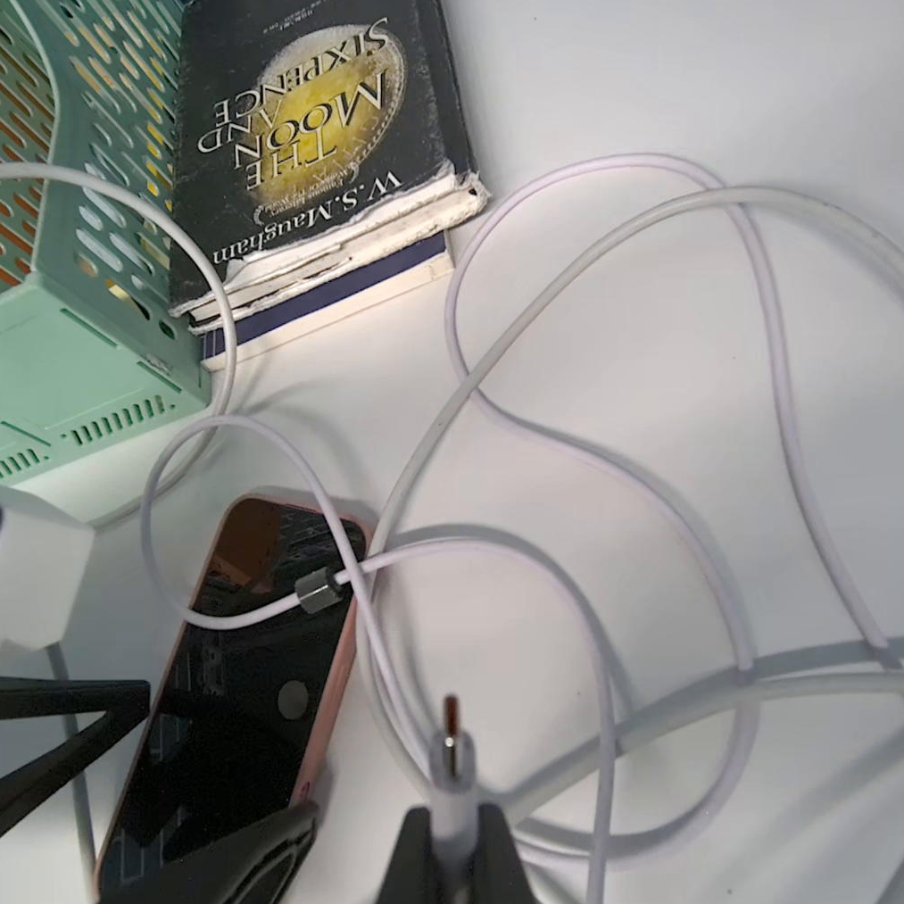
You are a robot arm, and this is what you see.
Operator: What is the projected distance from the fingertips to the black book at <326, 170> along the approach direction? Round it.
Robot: 24 cm.
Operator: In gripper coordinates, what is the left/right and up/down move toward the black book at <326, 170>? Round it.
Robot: Left by 5 cm and up by 9 cm.
